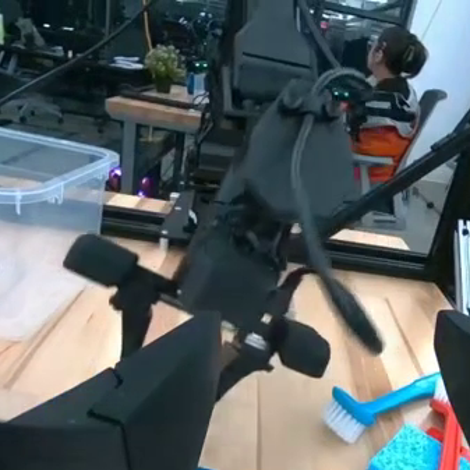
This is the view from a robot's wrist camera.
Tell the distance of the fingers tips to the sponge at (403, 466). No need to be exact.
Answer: About 28 centimetres straight-line.
